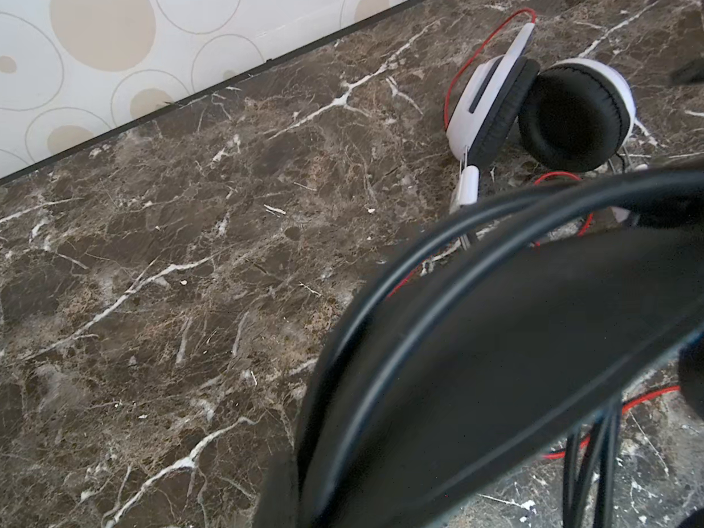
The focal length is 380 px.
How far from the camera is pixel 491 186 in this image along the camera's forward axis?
422mm

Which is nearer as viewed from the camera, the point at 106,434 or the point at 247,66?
the point at 106,434

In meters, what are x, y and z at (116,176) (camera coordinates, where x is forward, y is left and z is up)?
(0.420, 0.279, 0.096)

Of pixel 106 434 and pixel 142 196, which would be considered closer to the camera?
pixel 106 434

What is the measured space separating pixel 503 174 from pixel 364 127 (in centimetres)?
16.0

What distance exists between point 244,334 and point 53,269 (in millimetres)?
225

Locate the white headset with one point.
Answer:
(546, 114)

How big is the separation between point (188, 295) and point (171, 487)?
0.158 m

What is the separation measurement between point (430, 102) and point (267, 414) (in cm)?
37.1

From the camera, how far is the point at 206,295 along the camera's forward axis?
36.9 cm

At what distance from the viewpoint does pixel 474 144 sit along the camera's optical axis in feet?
1.215

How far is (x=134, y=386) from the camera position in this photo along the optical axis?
33.4 centimetres

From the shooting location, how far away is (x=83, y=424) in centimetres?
32.1

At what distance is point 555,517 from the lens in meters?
0.311

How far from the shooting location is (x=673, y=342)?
0.239 feet

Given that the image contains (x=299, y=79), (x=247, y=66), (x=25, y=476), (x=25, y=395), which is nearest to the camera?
(x=25, y=476)

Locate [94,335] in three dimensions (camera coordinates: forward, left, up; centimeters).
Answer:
(35.0, 25.3, -6.6)

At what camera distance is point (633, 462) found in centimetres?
32.8
